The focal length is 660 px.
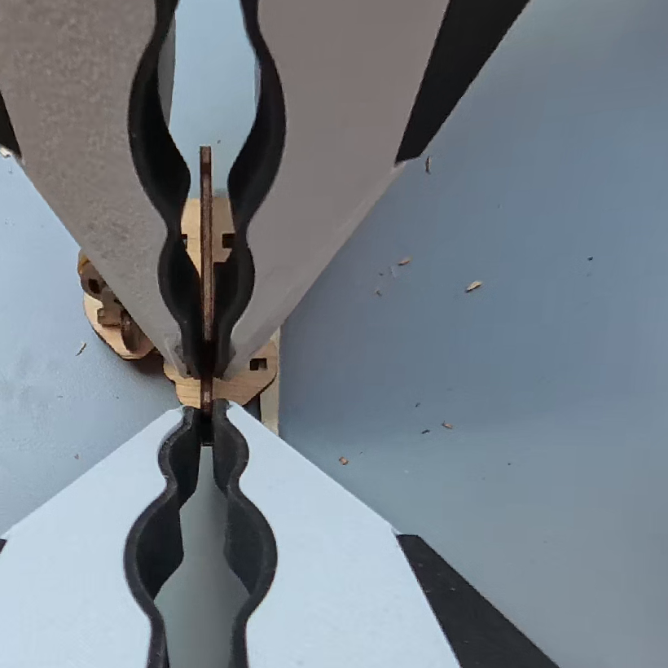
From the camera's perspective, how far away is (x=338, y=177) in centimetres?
11.2

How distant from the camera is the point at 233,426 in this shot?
120 millimetres

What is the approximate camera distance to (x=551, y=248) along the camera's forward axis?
196 mm

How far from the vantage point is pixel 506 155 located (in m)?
0.206

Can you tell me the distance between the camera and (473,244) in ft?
0.632

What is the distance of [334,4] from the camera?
0.095 metres

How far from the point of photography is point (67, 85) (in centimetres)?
9.6

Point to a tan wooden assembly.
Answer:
[110, 314]

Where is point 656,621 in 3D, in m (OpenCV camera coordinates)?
(0.073, 0.069, 0.159)

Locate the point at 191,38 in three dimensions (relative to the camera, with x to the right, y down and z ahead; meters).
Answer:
(-0.044, -0.081, 0.206)

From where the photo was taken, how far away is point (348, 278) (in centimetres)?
18.3
